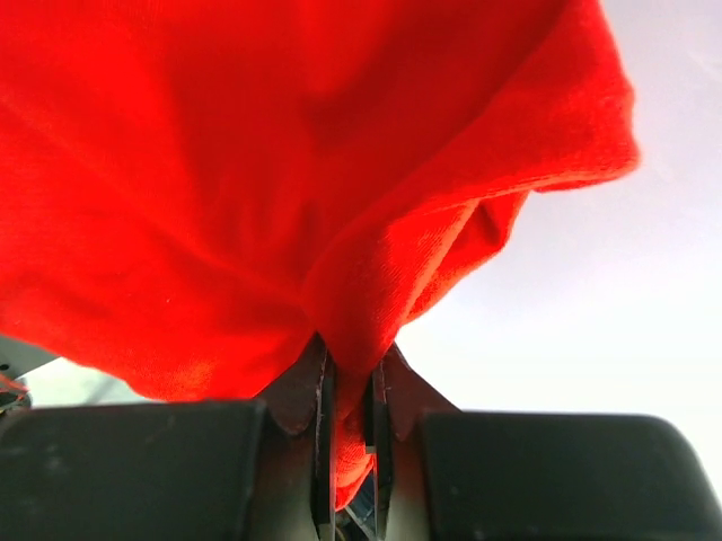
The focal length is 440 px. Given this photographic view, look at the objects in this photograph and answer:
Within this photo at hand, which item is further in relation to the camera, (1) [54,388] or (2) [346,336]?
(1) [54,388]

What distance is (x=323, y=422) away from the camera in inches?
3.21

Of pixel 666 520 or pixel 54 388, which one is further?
pixel 54 388

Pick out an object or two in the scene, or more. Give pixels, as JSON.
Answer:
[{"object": "red t-shirt", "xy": [283, 169]}]

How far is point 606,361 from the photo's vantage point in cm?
32.8

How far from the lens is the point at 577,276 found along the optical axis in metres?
0.31

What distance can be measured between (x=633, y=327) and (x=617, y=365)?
3.6cm

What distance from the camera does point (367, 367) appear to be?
113 millimetres

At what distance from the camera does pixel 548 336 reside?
343mm

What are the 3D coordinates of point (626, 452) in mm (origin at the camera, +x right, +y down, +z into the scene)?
(19, 13, 32)

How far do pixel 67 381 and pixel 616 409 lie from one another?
16.19 inches

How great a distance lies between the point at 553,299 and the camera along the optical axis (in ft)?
1.07

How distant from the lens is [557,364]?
0.35 m

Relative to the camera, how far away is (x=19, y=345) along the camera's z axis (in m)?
0.30

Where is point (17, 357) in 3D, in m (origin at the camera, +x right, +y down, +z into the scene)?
(-0.244, 0.062, 0.309)

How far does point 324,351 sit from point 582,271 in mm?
253

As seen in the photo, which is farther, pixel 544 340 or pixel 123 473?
pixel 544 340

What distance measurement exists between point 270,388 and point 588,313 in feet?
0.96
